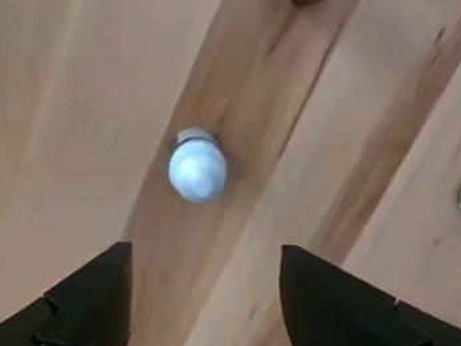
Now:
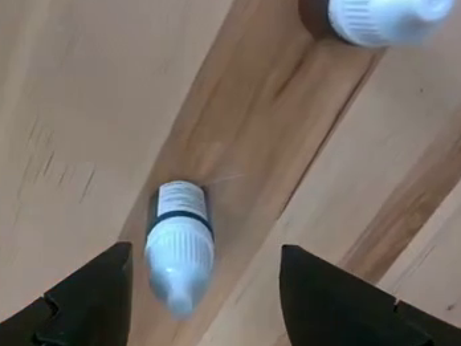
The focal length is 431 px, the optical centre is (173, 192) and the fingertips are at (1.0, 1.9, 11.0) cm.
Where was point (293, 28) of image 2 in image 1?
[276, 0]
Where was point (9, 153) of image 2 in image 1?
[53, 112]
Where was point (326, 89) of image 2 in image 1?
[308, 46]
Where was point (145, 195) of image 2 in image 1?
[165, 143]
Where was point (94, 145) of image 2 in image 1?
[123, 102]
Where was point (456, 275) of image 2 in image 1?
[436, 210]
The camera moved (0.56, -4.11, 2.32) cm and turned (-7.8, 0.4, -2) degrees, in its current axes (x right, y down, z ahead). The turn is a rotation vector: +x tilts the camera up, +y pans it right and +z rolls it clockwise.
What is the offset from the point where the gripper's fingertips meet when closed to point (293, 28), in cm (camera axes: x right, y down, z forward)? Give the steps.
In image 1: (276, 0)
Lens distortion: small
With the camera's turn undone = (276, 0) rotated by (7.8, -0.4, 2) degrees = (289, -71)
Shift in y = -71 − 28 = -99 px
Pixels from centre = -71 − 192 = -263 px
Depth = (focal length × move down − pixels from centre × move ahead) / shift = (431 × (-4.11) − (-263) × 2.32) / (-99) = (-1771.41 − (-610.16)) / (-99) = -1161.25 / (-99) = 11.7 cm
Right of the camera = (x − centre x) × depth / focal length = (293 − 173) × 11.7 / 431 = 3.3 cm
Down from the camera = (y − centre y) × depth / focal length = (28 − 192) × 11.7 / 431 = -4.5 cm
From the fingertips = (right, down, depth) − fingertips = (3.3, -4.5, 11.7) − (1.0, 1.9, 11.0) = (2.3, -6.4, 0.7) cm
Between the fingers? no
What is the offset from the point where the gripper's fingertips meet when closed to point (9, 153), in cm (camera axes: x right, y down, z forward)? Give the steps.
In image 1: (53, 112)
Lens distortion: small
With the camera's turn undone = (53, 112) rotated by (7.8, -0.4, 2) degrees = (49, 45)
Shift in y = 45 − 153 = -108 px
Pixels from centre = 45 − 192 = -147 px
Depth = (focal length × move down − pixels from centre × move ahead) / shift = (431 × (-4.11) − (-147) × 2.32) / (-108) = (-1771.41 − (-341.04)) / (-108) = -1430.37 / (-108) = 13.2 cm
Right of the camera = (x − centre x) × depth / focal length = (9 − 173) × 13.2 / 431 = -5.0 cm
Down from the camera = (y − centre y) × depth / focal length = (153 − 192) × 13.2 / 431 = -1.2 cm
From the fingertips = (right, down, depth) − fingertips = (-5.0, -1.2, 13.2) − (1.0, 1.9, 11.0) = (-6.0, -3.1, 2.2) cm
Between the fingers? no
